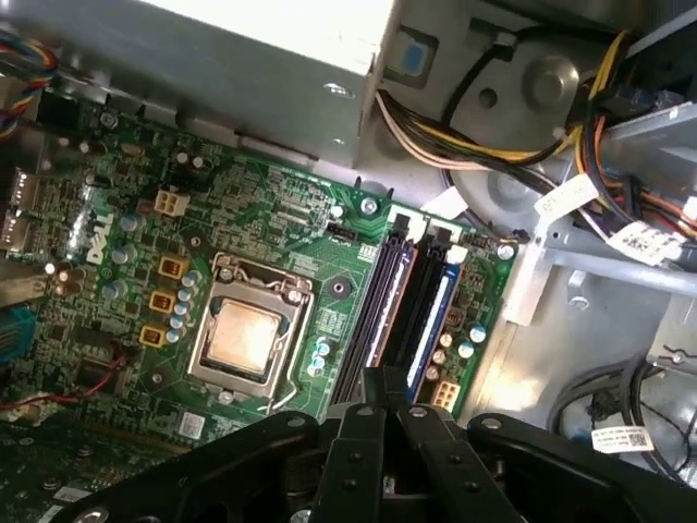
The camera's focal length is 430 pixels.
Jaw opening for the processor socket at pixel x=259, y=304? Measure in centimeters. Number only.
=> 5.0
